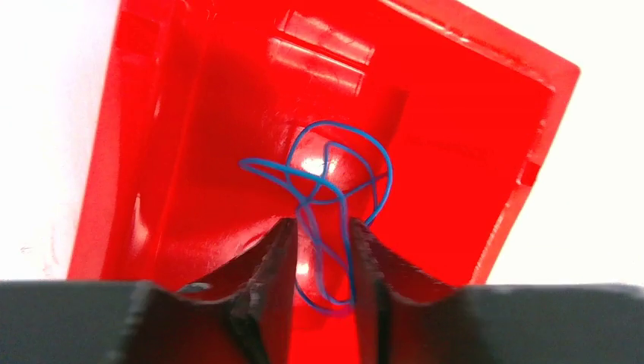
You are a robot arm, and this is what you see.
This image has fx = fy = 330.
point (301,183) vs point (612,37) closest ... point (301,183)
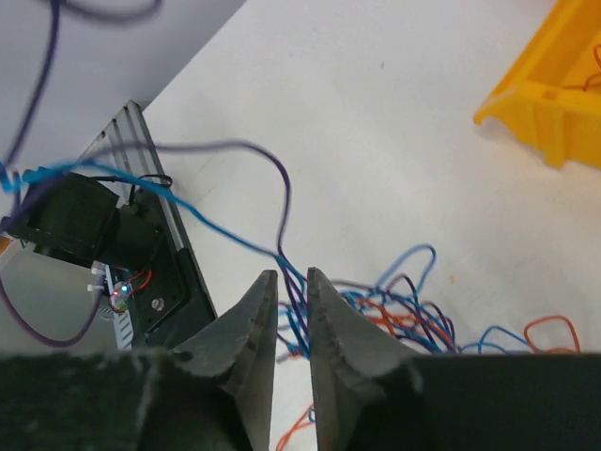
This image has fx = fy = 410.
point (27,229) vs point (401,423) closest ... point (401,423)
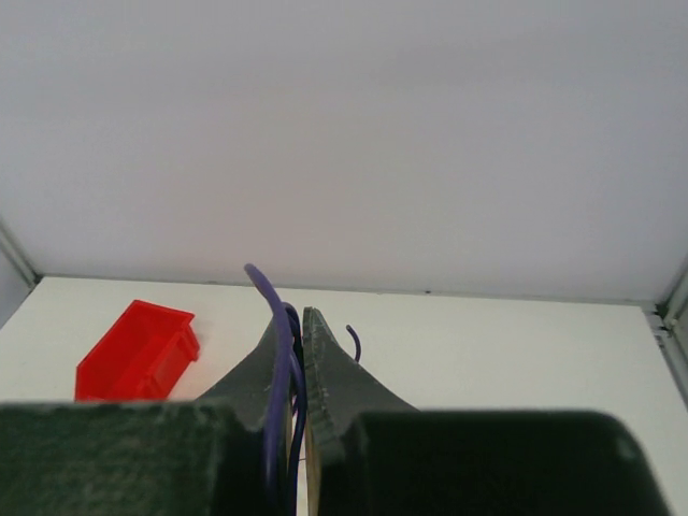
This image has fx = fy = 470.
point (498,363) vs point (419,290) closest ... point (498,363)
